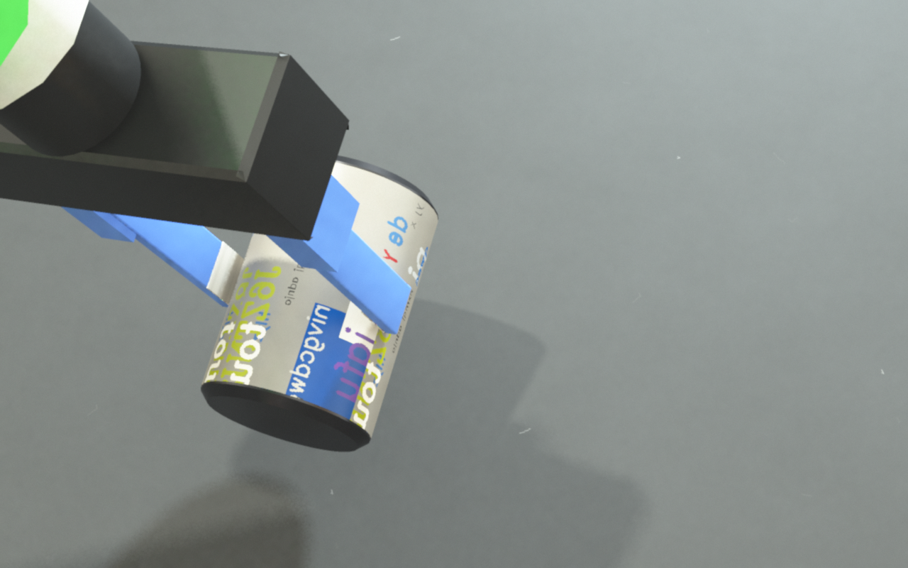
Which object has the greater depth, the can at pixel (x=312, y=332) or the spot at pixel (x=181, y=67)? can at pixel (x=312, y=332)
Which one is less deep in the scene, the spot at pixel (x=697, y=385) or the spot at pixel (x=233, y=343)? spot at pixel (x=233, y=343)
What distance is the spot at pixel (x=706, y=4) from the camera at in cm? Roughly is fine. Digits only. 98
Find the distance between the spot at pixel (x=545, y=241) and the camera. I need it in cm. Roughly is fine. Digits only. 87
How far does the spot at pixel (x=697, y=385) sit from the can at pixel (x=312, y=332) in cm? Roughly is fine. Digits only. 21
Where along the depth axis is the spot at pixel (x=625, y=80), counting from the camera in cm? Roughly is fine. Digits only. 94
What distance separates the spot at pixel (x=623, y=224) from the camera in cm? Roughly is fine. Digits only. 88
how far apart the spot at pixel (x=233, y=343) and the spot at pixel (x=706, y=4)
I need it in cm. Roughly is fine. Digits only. 40
